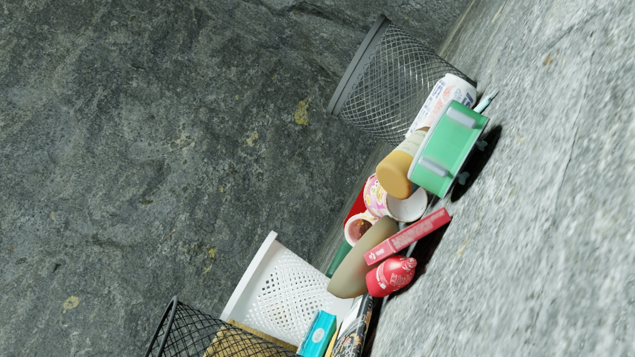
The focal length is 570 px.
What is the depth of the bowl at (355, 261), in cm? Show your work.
Edge pixels: (388, 217), (340, 298)
True span ~ 14.7 cm
Span in the image = sqrt((388 - 340)**2 + (298 - 217)**2) = 94 px
Depth = focal length * true span / span in the image = 570 * 14.7 / 94 = 89.1 cm
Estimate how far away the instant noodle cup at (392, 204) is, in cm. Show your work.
Edge pixels: (362, 189), (426, 209)
True span ~ 11.0 cm
Span in the image = sqrt((426 - 362)**2 + (209 - 189)**2) = 67 px
Depth = focal length * true span / span in the image = 570 * 11.0 / 67 = 93.6 cm
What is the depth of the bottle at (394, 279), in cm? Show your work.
Edge pixels: (366, 287), (417, 261)
True span ~ 7.4 cm
Span in the image = sqrt((417 - 366)**2 + (287 - 261)**2) = 57 px
Depth = focal length * true span / span in the image = 570 * 7.4 / 57 = 74.0 cm
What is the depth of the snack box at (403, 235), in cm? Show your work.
Edge pixels: (365, 260), (448, 213)
True span ~ 12.8 cm
Span in the image = sqrt((448 - 365)**2 + (260 - 213)**2) = 95 px
Depth = focal length * true span / span in the image = 570 * 12.8 / 95 = 76.8 cm
